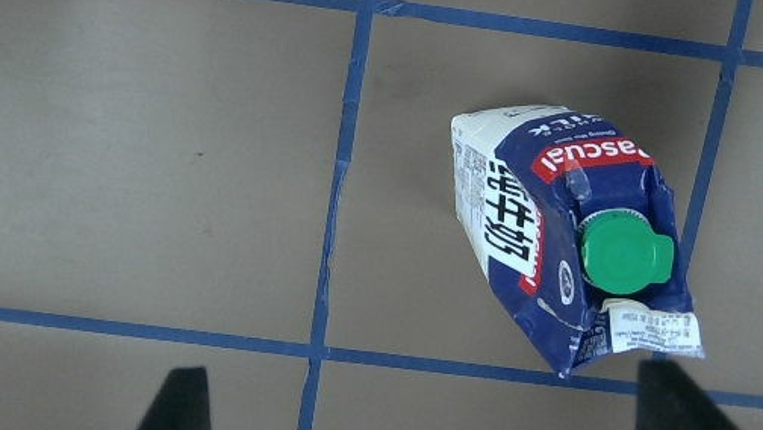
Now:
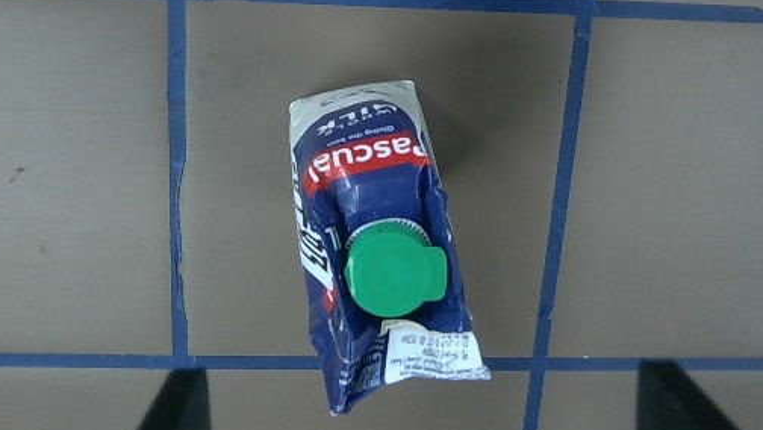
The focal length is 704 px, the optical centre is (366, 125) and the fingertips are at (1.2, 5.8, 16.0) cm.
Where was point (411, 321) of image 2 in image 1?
[633, 300]
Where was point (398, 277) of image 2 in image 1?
[628, 259]
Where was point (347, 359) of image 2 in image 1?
[580, 326]
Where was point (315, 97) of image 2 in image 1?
[485, 112]
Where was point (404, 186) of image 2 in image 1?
[632, 182]
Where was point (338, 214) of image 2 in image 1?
[573, 200]
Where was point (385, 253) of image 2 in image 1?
[618, 237]
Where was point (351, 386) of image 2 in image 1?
[578, 353]
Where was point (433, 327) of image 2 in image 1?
[655, 307]
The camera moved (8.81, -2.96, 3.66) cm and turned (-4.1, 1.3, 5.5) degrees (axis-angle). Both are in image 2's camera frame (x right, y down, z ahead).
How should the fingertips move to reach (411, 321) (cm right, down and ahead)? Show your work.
In image 1: (633, 300)
Lens distortion: small
Without the rotation = (633, 300) rotated by (4.1, -1.3, -5.5) degrees = (624, 221)
Disparity in x = 624 − 411 = 213 px
Pixels from centre = 624 − 366 = 258 px
Depth = (focal length × move right − pixels from centre × move ahead) / disparity = (704 × 8.81 − 258 × 3.66) / 213 = (6202.24 − 944.28) / 213 = 5257.96 / 213 = 24.7 cm
Right of the camera = (x − centre x) × depth / focal length = (411 − 366) × 24.7 / 704 = 1.6 cm
Down from the camera = (y − centre y) × depth / focal length = (321 − 125) × 24.7 / 704 = 6.9 cm
From the fingertips = (right, down, depth) − fingertips = (1.6, 6.9, 24.7) − (1.2, 5.8, 16.0) = (0.4, 1.1, 8.7) cm
Between the fingers? no
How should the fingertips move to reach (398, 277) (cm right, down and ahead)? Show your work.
In image 1: (628, 259)
Lens distortion: small
Without the rotation = (628, 259) rotated by (4.1, -1.3, -5.5) degrees = (617, 182)
Disparity in x = 617 − 398 = 219 px
Pixels from centre = 617 − 366 = 251 px
Depth = (focal length × move right − pixels from centre × move ahead) / disparity = (704 × 8.81 − 251 × 3.66) / 219 = (6202.24 − 918.66) / 219 = 5283.58 / 219 = 24.1 cm
Right of the camera = (x − centre x) × depth / focal length = (398 − 366) × 24.1 / 704 = 1.1 cm
Down from the camera = (y − centre y) × depth / focal length = (277 − 125) × 24.1 / 704 = 5.2 cm
From the fingertips = (right, down, depth) − fingertips = (1.1, 5.2, 24.1) − (1.2, 5.8, 16.0) = (-0.1, -0.6, 8.1) cm
Between the fingers? no
